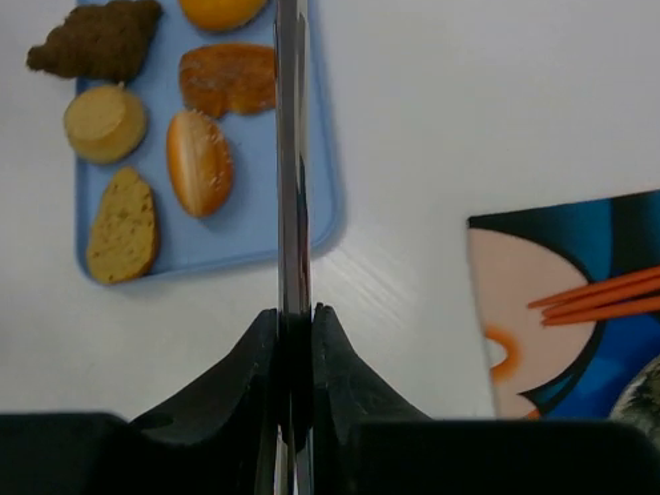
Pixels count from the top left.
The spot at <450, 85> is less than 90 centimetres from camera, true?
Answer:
Yes
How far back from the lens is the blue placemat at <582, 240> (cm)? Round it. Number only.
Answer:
35
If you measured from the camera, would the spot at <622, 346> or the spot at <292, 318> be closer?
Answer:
spot at <292, 318>
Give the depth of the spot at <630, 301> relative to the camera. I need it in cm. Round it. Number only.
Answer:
33
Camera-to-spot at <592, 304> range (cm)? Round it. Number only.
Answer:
34
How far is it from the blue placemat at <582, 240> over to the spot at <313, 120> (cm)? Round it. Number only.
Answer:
21
